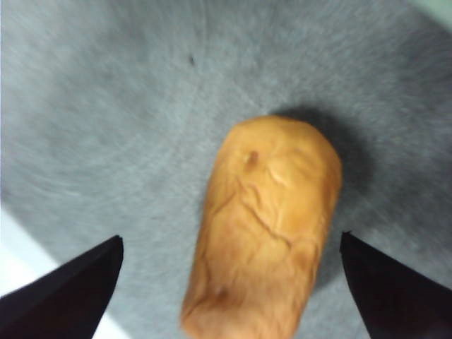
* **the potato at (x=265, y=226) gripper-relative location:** Right: 0.9cm, up: 1.9cm, back: 1.8cm
